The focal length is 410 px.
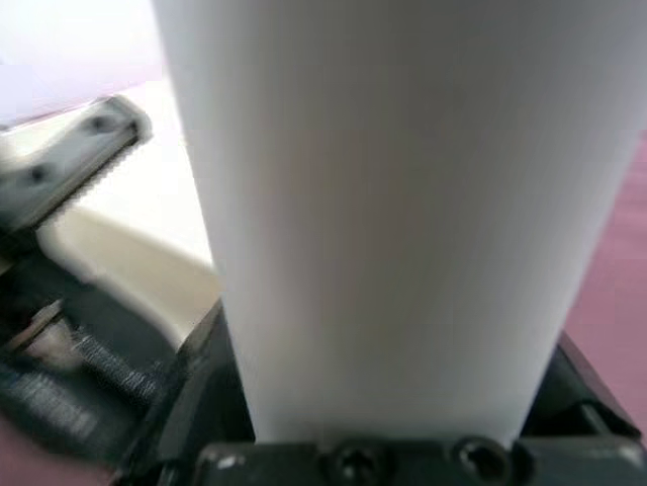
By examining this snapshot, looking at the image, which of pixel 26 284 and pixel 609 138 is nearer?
pixel 609 138

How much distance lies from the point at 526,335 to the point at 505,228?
0.02 meters

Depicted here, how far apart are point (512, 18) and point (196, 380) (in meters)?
0.06

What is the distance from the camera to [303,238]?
0.05 m

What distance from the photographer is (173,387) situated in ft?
0.21

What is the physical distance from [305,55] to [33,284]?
0.11m

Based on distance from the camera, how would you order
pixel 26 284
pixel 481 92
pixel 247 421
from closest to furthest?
1. pixel 481 92
2. pixel 247 421
3. pixel 26 284

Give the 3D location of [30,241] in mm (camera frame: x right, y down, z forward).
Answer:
(-82, 1, 114)

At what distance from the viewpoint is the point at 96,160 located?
12.3 centimetres

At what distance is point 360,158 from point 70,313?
10.2cm

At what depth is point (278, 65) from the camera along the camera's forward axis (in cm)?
4.4

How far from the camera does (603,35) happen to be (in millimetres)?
40

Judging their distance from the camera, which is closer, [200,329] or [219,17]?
[219,17]

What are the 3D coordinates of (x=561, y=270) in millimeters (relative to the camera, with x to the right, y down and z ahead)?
(33, 4, 56)

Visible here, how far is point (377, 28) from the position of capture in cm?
4.0

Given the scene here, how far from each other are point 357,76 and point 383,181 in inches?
0.46

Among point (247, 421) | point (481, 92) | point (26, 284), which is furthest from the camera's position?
point (26, 284)

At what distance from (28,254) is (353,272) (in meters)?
0.11

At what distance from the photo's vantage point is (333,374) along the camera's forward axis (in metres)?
0.06

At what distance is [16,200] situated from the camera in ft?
0.37

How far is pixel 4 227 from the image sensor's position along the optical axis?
10.9 cm

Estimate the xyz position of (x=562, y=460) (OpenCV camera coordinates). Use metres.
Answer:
(0.031, 0.029, 0.053)
